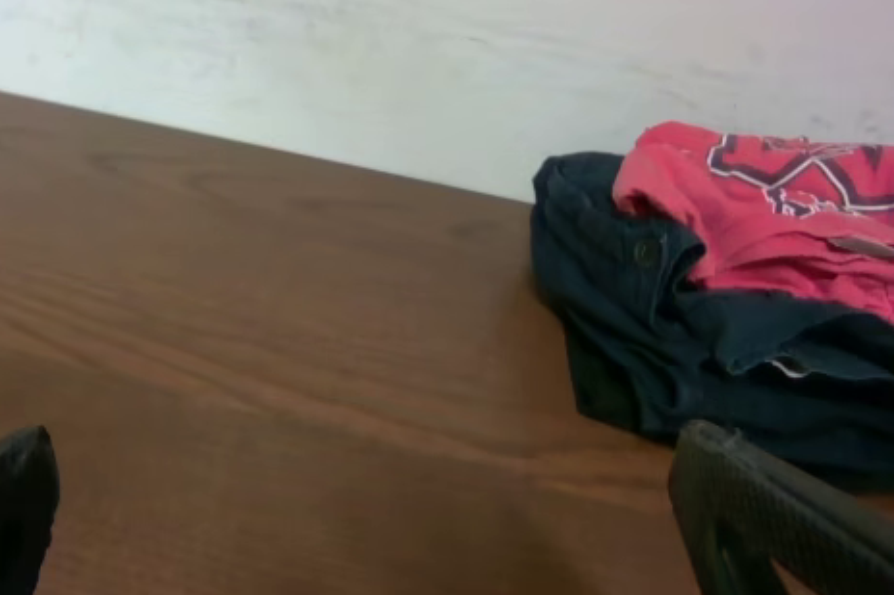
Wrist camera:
The red cloth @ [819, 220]: still ahead of the fingertips after they advance 0.4 m in the direction they face? Yes or no?
Answer: no
From the wrist camera, does the red cloth show up left or right of the gripper?
Answer: right
